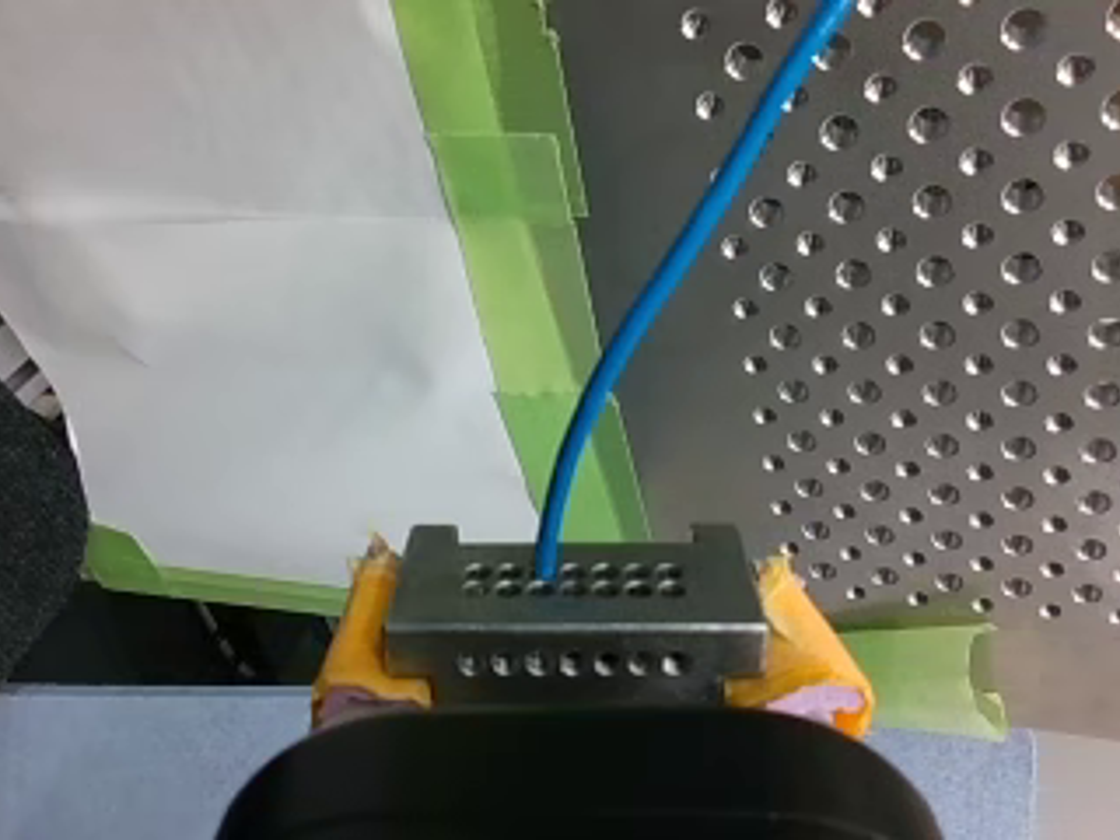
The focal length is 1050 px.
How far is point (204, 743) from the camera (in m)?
0.511
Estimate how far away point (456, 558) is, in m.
0.125
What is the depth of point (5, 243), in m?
0.429
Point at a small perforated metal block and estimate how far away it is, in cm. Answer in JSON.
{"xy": [635, 631], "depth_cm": 11.3}
